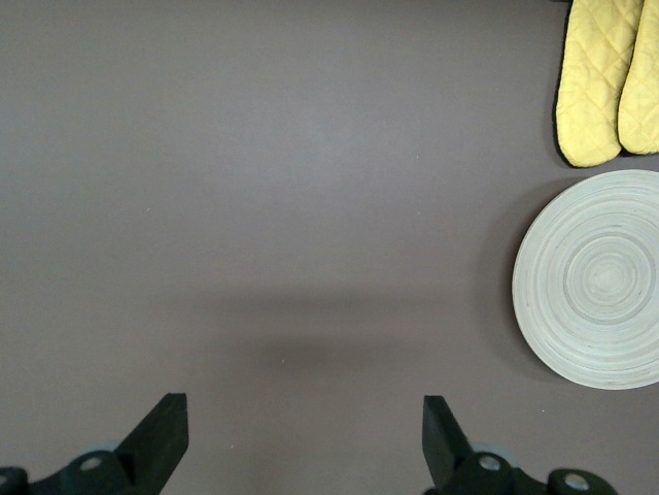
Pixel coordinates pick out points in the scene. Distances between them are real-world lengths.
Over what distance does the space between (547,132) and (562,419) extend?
1.358 ft

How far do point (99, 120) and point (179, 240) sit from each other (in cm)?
19.1

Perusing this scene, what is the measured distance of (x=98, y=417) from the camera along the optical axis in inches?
22.57

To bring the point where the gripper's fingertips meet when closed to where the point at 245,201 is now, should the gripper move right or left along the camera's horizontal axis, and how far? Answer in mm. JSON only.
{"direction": "left", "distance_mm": 108}

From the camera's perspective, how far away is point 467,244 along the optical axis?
0.554 metres

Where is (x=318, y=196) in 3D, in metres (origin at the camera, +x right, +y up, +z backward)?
(-0.019, 0.076, -0.543)

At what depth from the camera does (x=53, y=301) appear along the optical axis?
1.821 ft

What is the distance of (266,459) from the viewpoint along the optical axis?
0.583 m

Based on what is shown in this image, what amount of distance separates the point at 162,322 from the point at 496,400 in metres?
0.494

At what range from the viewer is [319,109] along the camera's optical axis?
53.0 centimetres

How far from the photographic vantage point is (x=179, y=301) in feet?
1.828

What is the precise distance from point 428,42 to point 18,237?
2.023 feet

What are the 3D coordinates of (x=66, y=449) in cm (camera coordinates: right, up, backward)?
(-38.9, -28.7, -57.8)

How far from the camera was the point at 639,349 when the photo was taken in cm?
55.1

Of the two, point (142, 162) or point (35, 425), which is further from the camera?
point (35, 425)

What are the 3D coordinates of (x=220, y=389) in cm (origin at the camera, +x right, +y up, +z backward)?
(-16.1, -19.7, -57.1)

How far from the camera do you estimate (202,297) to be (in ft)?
1.827

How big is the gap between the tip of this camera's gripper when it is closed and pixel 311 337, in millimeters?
405

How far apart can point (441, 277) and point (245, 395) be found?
12.81 inches

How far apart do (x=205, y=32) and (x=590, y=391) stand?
737mm

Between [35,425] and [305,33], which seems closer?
[305,33]

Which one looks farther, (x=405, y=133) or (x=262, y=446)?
(x=262, y=446)

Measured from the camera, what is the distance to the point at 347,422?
0.579 m

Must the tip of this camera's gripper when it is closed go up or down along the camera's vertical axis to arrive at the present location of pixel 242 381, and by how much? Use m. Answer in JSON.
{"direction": "down", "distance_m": 0.122}

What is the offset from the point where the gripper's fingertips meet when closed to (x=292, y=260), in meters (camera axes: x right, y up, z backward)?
(-0.045, 0.051, -0.388)
